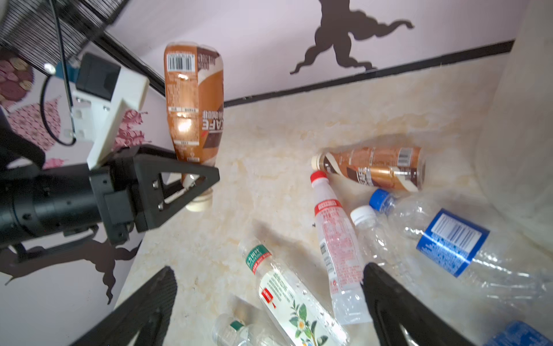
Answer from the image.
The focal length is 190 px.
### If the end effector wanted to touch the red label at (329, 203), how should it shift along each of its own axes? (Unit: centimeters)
Move the gripper 9.7 cm right, 9.7 cm down and 17.8 cm forward.

